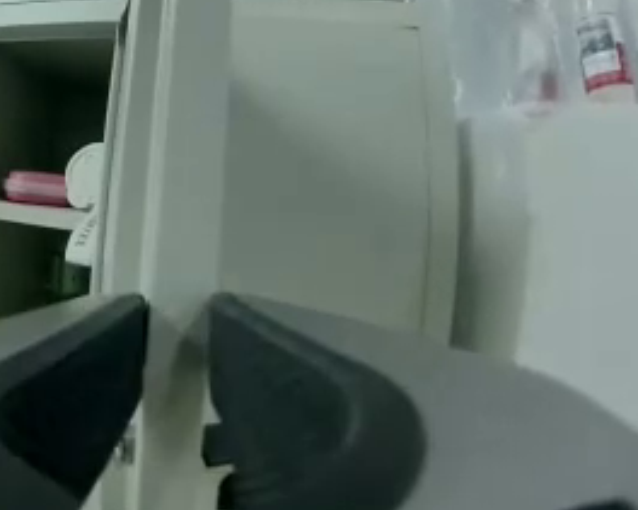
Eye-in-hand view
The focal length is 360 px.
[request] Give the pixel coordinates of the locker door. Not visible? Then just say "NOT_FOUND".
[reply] (x=184, y=56)
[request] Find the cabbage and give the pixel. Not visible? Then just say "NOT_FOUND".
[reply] NOT_FOUND
